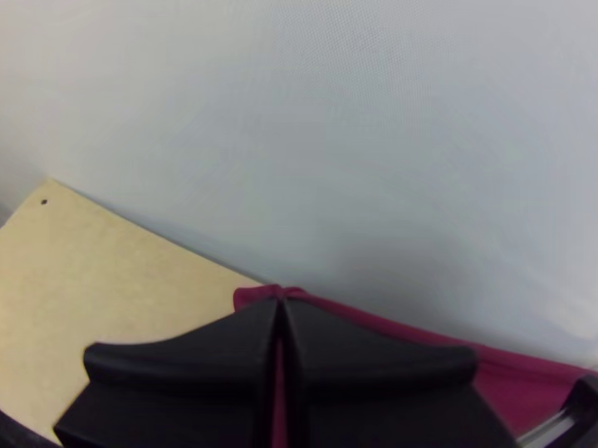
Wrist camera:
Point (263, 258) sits 22 centimetres from the camera.
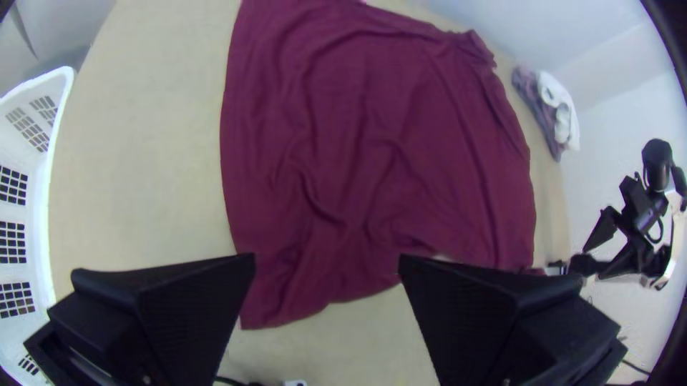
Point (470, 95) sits 39 centimetres from the camera.
